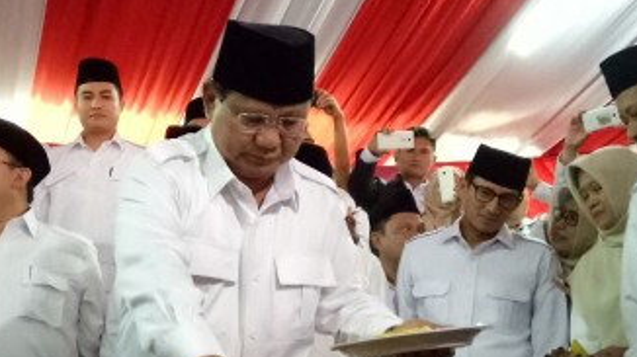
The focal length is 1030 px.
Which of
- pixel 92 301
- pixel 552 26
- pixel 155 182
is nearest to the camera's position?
pixel 155 182

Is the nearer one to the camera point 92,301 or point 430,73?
point 92,301

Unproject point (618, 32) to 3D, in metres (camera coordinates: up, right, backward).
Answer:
(0.92, 1.87, -6.62)

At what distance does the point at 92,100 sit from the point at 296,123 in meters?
2.57

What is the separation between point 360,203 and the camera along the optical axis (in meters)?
5.15

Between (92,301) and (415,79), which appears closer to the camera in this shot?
(92,301)

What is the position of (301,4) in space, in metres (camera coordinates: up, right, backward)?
(1.01, -0.10, -6.04)

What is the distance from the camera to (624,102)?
119 inches

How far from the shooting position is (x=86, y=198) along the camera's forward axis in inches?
166

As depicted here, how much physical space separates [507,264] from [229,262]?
67.5 inches

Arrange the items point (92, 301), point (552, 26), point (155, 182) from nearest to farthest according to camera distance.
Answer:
point (155, 182) < point (92, 301) < point (552, 26)

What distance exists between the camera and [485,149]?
3.69m

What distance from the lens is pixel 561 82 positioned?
722 cm

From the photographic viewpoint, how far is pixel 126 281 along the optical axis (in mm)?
1846

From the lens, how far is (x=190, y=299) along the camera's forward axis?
1.79 metres

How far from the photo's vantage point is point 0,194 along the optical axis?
3.34 metres

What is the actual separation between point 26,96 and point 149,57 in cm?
87

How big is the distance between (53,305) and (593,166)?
1.76 meters

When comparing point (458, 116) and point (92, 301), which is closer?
point (92, 301)

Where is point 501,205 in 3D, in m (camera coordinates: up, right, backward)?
(-0.10, 0.65, -3.69)

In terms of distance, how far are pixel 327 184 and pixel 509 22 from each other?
4264 millimetres

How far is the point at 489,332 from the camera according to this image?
3520 millimetres

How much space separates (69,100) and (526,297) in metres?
3.90
